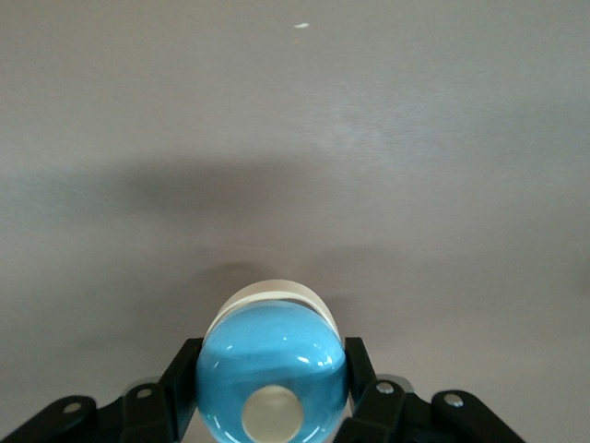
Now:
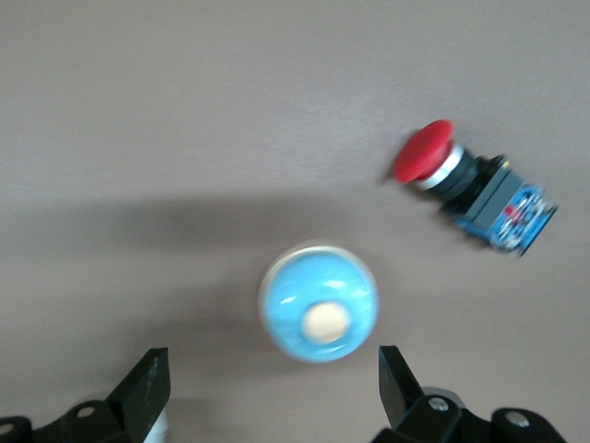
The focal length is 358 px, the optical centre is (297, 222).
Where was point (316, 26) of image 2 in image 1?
[577, 152]
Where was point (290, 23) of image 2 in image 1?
[553, 151]
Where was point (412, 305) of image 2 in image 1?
out of view
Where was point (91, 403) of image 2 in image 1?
on the gripper
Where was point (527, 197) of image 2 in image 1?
out of view
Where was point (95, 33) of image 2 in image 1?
[373, 173]
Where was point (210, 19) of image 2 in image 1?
[479, 153]
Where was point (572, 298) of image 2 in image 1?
out of view
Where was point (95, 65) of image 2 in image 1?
[371, 202]
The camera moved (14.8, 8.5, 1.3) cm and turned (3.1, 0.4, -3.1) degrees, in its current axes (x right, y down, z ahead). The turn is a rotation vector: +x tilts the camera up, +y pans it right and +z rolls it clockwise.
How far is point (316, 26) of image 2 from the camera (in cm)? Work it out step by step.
Match in image 1: (577, 152)
Lens distortion: small
Corrected for the turn = (577, 152) rotated by (-3.1, -0.4, 3.1) degrees = (574, 187)
Parallax in x = 574 - 316 = 258 px
Pixels from centre = 574 - 297 = 277 px
Depth = (focal length * move right - pixels from centre * move ahead) / parallax = (358 * 14.8 - 277 * 1.3) / 258 = (5298.4 - 360.1) / 258 = 4938.3 / 258 = 19.1 cm
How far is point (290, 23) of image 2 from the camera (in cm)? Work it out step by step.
Match in image 1: (553, 151)
Lens distortion: small
Corrected for the turn = (553, 151) rotated by (-3.1, -0.4, 3.1) degrees = (550, 185)
Parallax in x = 550 - 290 = 260 px
Pixels from centre = 550 - 297 = 253 px
Depth = (focal length * move right - pixels from centre * move ahead) / parallax = (358 * 14.8 - 253 * 1.3) / 260 = (5298.4 - 328.9) / 260 = 4969.5 / 260 = 19.1 cm
